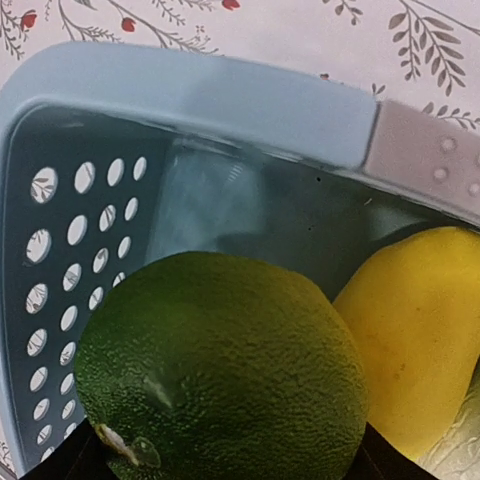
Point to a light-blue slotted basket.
(196, 95)
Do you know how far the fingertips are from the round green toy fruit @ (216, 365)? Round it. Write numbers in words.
Five centimetres
